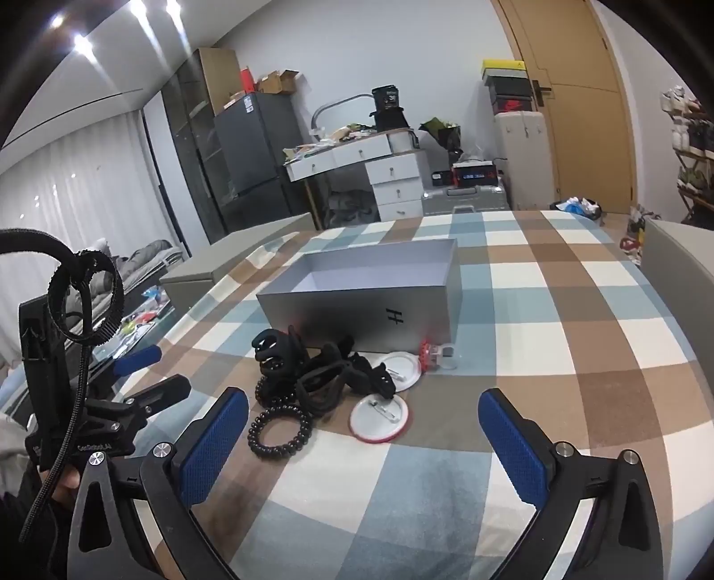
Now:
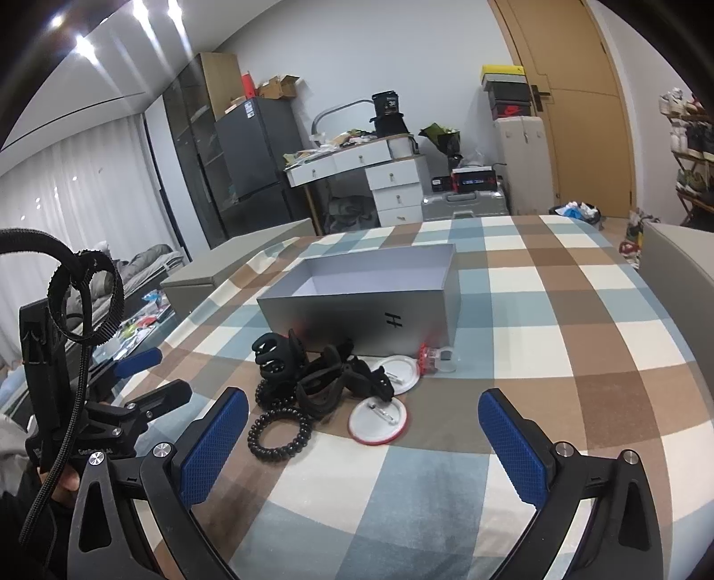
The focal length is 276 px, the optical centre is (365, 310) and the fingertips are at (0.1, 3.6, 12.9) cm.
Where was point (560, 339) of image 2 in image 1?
[563, 336]
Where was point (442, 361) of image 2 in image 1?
[443, 357]
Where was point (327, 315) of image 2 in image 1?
[327, 311]
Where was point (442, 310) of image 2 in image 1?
[444, 306]
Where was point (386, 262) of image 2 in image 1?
[386, 257]
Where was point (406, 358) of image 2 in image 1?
[407, 354]
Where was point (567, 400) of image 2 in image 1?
[569, 397]
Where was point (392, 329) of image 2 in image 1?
[393, 325]
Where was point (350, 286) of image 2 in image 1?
[351, 282]
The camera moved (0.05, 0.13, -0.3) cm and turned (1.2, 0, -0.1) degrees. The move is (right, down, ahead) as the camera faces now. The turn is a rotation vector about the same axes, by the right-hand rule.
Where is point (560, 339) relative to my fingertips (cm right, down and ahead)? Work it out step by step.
In image 1: (563, 336)
Lens distortion: too large to triangulate
Estimated depth ≈ 18.6 cm
Right of the camera ≈ 16.3 cm
Down from the camera ≈ 2.4 cm
Offset = (right, down, depth) - fingertips = (16.3, 2.4, 18.6) - (0.1, 3.6, 12.9) = (16.2, -1.2, 5.7) cm
Is that point where the fingertips would close? no
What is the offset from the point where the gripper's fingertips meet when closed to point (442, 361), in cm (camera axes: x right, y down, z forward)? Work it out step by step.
In image 1: (443, 357)
Lens distortion: small
Without the rotation = (443, 357) rotated by (-1.2, 0, 0.1) degrees = (443, 363)
Disparity in y = 363 - 361 = 2 px, too small to triangulate
Estimated depth ≈ 20.9 cm
Right of the camera ≈ 6.1 cm
Down from the camera ≈ 4.0 cm
Offset = (right, down, depth) - fingertips = (6.1, 4.0, 20.9) - (0.1, 3.6, 12.9) = (6.0, 0.4, 8.0) cm
Is that point where the fingertips would close? no
